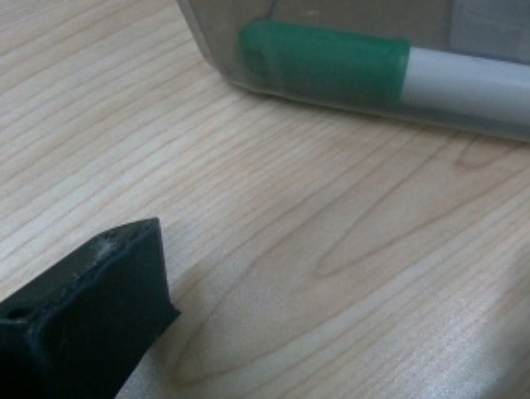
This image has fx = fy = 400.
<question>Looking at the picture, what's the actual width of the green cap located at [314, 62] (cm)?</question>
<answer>1.8 cm.</answer>
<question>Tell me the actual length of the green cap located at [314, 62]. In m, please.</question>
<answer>0.043 m.</answer>
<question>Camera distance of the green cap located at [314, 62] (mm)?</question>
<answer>103 mm.</answer>
